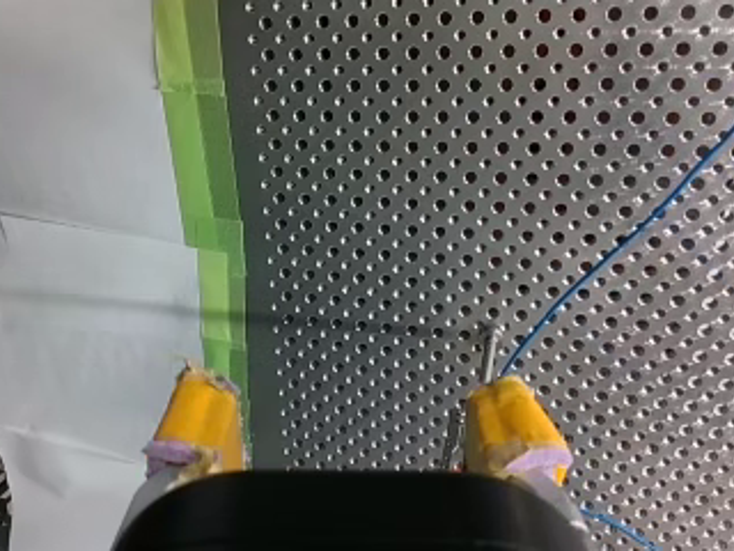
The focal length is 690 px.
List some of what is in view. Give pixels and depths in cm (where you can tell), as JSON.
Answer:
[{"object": "thin post", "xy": [489, 354], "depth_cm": 51.0}, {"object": "blue cable", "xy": [661, 207]}]

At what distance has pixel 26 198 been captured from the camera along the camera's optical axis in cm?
57.7

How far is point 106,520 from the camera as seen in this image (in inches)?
27.94

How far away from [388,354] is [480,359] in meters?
0.07

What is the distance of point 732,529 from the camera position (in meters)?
0.53

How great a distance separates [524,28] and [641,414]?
0.931 feet

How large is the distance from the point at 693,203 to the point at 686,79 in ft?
0.25

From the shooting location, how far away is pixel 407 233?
0.50m

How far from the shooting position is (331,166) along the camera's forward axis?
1.626ft

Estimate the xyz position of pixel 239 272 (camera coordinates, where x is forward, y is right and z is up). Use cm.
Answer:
(54.7, -10.1, 0.3)

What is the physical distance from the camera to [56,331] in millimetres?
630

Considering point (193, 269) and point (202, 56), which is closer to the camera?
point (202, 56)

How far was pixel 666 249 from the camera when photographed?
463 mm

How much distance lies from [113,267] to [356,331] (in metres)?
0.22

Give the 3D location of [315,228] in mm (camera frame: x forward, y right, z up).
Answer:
(516, -39, 35)

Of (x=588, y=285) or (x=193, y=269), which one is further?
(x=193, y=269)

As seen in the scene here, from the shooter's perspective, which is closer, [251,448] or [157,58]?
[157,58]

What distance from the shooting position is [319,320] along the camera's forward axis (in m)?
0.55
